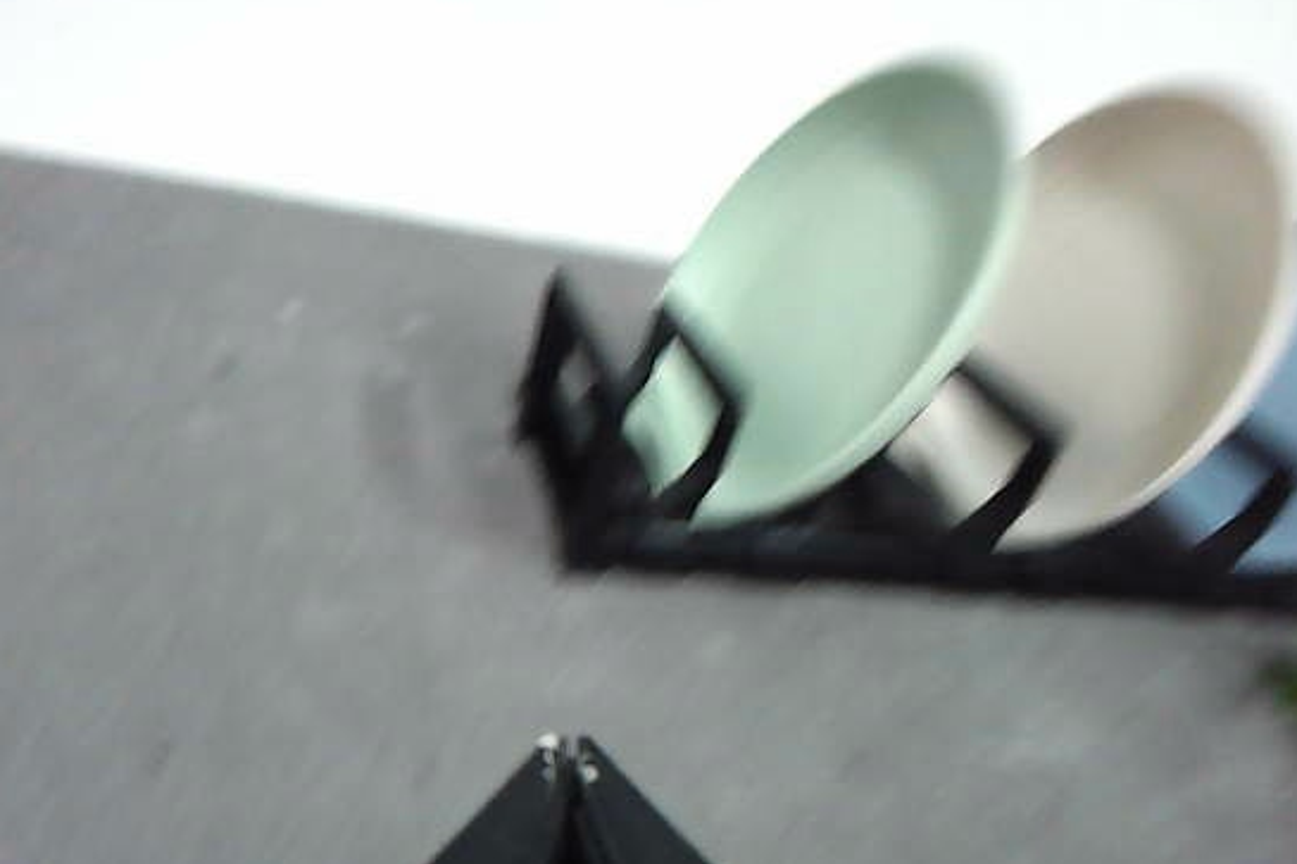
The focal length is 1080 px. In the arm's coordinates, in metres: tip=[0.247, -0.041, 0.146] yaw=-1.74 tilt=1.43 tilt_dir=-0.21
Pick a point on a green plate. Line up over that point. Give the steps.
Green plate: at (838, 282)
Where the gripper would land: below the image
Error right in the image ~ 0.121 m
Error up in the image ~ 0.354 m
Image right, in the arm's axes = (cos(yaw), sin(yaw)) = (cos(-1.74), sin(-1.74)) = (-0.168, -0.986)
Image up, in the arm's axes = (-sin(yaw), cos(yaw)) = (0.986, -0.168)
Move = error right * image right + error up * image up = 0.121 * (-0.168, -0.986) + 0.354 * (0.986, -0.168) = (0.329, -0.179) m
New position = tip + move = (0.247, -0.041) + (0.329, -0.179) = (0.576, -0.220) m
Length of the move = sqrt(0.329**2 + (-0.179)**2) = 0.375 m
Lined up already (within 0.02 m)? 0.375 >= 0.02, so no
